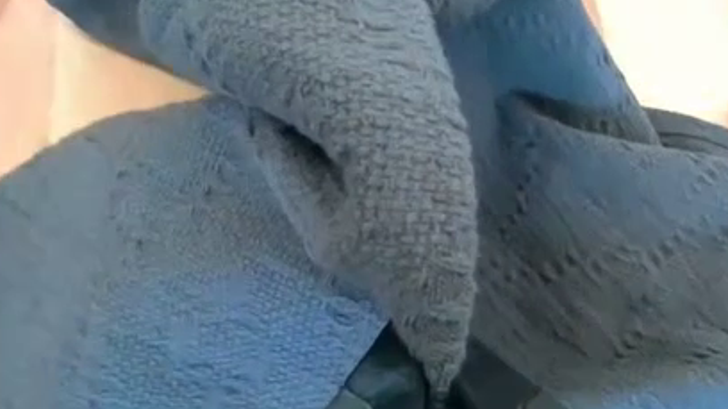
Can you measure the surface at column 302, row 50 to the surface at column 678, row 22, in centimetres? 30.5 cm
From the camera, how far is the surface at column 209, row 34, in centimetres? 14.3 cm
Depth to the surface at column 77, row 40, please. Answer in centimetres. 24.9 cm
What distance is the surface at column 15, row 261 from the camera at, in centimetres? 19.0 cm
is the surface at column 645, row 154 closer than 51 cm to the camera yes
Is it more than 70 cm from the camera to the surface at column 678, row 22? no
